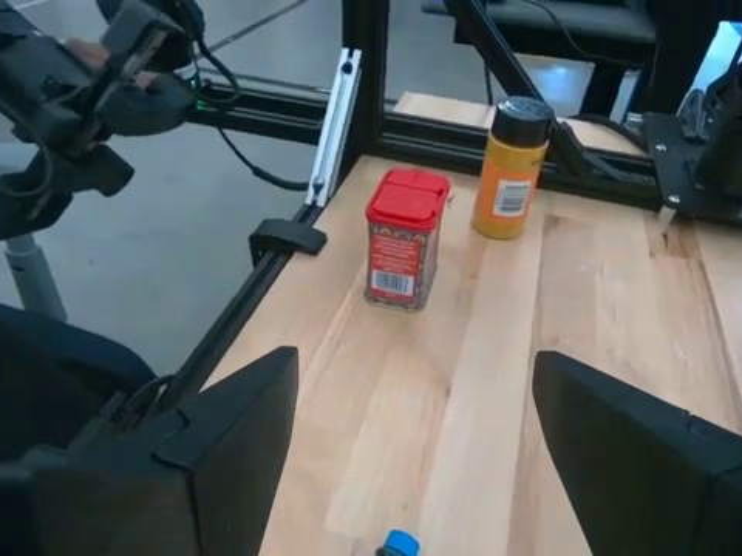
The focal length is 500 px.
The dark lid at (523, 119) closer than 50 centimetres to the fingertips? (Y/N)
Answer:
Y.
